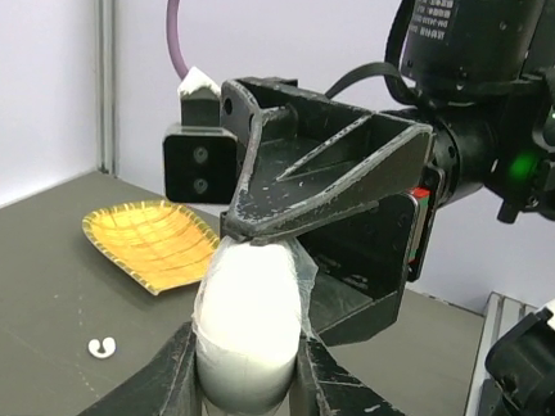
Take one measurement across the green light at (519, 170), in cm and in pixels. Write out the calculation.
Physical size ≈ 1.6 cm
Endpoints: (513, 180), (532, 152)
Apparent size = √((532 − 513)² + (180 − 152)²) = 34 px
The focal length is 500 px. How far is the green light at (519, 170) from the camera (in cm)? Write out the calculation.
Depth = focal length × physical size ÷ apparent size = 500 × 1.6 ÷ 34 = 23.5 cm
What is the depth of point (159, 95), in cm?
87.6
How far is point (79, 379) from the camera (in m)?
0.507
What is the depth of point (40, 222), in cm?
75.3
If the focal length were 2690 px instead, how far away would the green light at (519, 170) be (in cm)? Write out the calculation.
Depth = focal length × physical size ÷ apparent size = 2690 × 1.6 ÷ 34 = 126.6 cm
